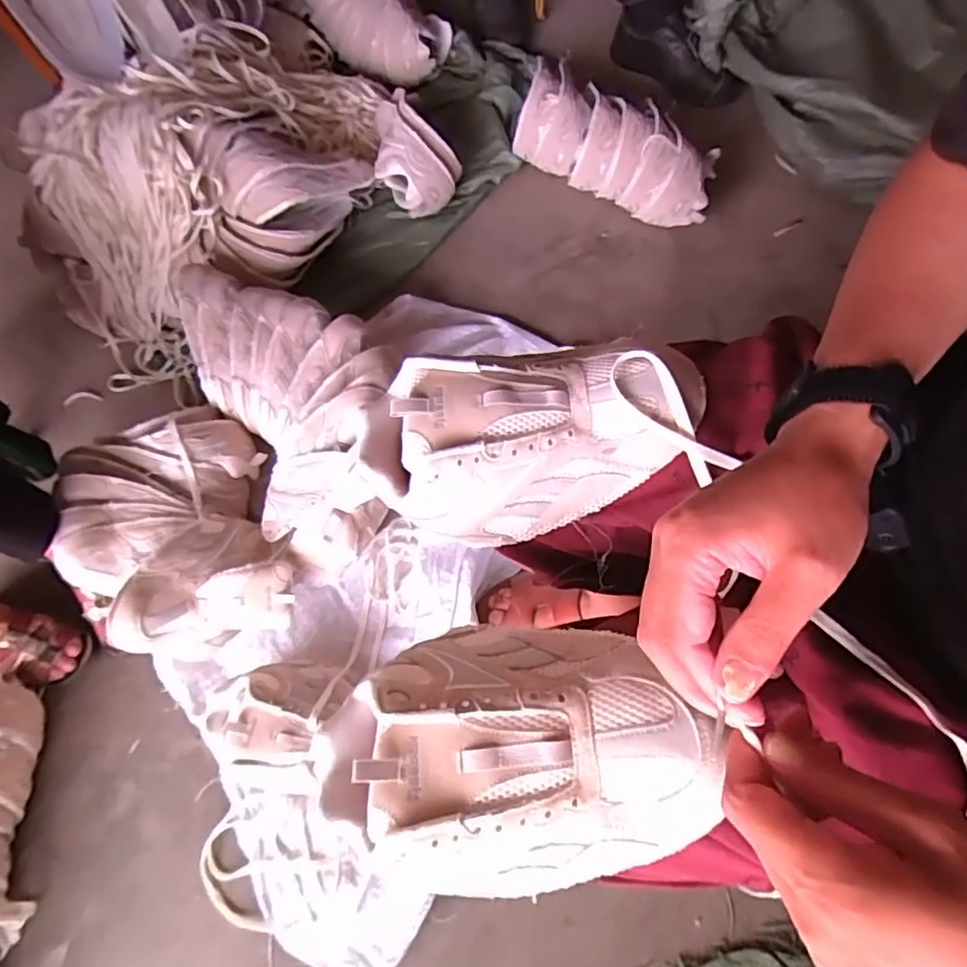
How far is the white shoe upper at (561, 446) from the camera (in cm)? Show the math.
Endpoints: (406, 485), (734, 461)
Physical size ≈ 23.3 cm
Size in pixels = √((734 − 406)² + (485 − 461)²) = 329 px
Focal length ≈ 600 px
Depth = focal length × physical size ÷ size in pixels = 600 × 23.3 ÷ 329 = 42.5 cm
